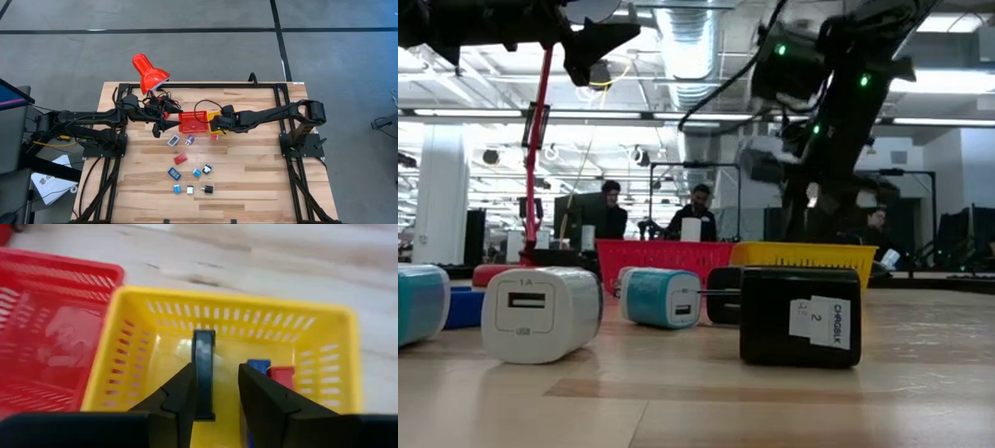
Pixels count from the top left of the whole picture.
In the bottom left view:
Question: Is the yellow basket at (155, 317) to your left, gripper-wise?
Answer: Yes

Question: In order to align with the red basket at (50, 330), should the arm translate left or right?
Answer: Hmm, left.

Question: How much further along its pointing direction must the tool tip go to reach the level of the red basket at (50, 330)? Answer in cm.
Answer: Approximately 9.3 centimetres.

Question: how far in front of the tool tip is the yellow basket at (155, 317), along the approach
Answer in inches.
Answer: It's 2.5 inches.

